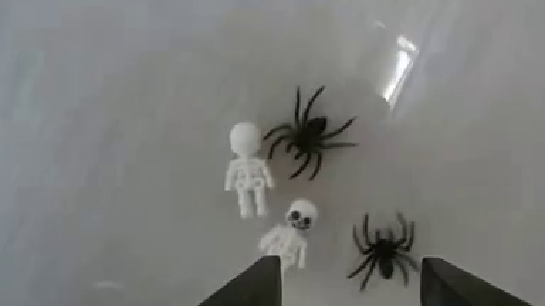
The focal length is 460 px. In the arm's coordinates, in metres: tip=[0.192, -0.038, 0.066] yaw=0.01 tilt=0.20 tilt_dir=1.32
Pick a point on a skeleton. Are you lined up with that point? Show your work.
Skeleton: at (247, 177)
Spot straight below the gripper: (327, 216)
Error right in the image ≈ -0.031 m
Error up in the image ≈ 0.016 m
Image right, in the arm's axes = (cos(yaw), sin(yaw)) = (cos(0.01), sin(0.01)) = (1.000, 0.010)
Image up, in the arm's axes = (-sin(yaw), cos(yaw)) = (-0.010, 1.000)
Move = error right × image right + error up × image up = -0.031 × (1.000, 0.010) + 0.016 × (-0.010, 1.000) = (-0.031, 0.016) m
Target = tip + move = (0.192, -0.038) + (-0.031, 0.016) = (0.161, -0.022) m
Distance to move = √((-0.031)² + 0.016²) = 0.035 m
Lined up (within 0.02 m)? 0.035 ≥ 0.02, so no
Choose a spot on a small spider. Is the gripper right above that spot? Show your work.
Small spider: at (386, 250)
Spot straight below the gripper: (327, 216)
Error right in the image ≈ 0.023 m
Error up in the image ≈ -0.014 m
Image right, in the arm's axes = (cos(yaw), sin(yaw)) = (cos(0.01), sin(0.01)) = (1.000, 0.010)
Image up, in the arm's axes = (-sin(yaw), cos(yaw)) = (-0.010, 1.000)
Move = error right × image right + error up × image up = 0.023 × (1.000, 0.010) + (-0.014) × (-0.010, 1.000) = (0.023, -0.014) m
Target = tip + move = (0.192, -0.038) + (0.023, -0.014) = (0.215, -0.052) m
Distance to move = √(0.023² + (-0.014)²) = 0.027 m
Lined up (within 0.02 m)? 0.027 ≥ 0.02, so no
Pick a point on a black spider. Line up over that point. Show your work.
Black spider: at (304, 135)
Spot straight below the gripper: (327, 216)
Error right in the image ≈ -0.010 m
Error up in the image ≈ 0.032 m
Image right, in the arm's axes = (cos(yaw), sin(yaw)) = (cos(0.01), sin(0.01)) = (1.000, 0.010)
Image up, in the arm's axes = (-sin(yaw), cos(yaw)) = (-0.010, 1.000)
Move = error right × image right + error up × image up = -0.010 × (1.000, 0.010) + 0.032 × (-0.010, 1.000) = (-0.010, 0.032) m
Target = tip + move = (0.192, -0.038) + (-0.010, 0.032) = (0.182, -0.006) m
Distance to move = √((-0.010)² + 0.032²) = 0.034 m
Lined up before the move (within 0.02 m)? 0.034 ≥ 0.02, so no
